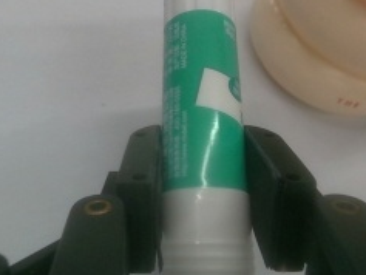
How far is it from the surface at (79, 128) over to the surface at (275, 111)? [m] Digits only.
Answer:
0.105
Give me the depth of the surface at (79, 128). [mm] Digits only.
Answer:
157
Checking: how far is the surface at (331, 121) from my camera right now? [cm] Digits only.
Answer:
19.3
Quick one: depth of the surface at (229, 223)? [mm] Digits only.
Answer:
79
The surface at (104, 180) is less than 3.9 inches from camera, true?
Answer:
no
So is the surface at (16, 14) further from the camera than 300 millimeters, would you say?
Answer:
no
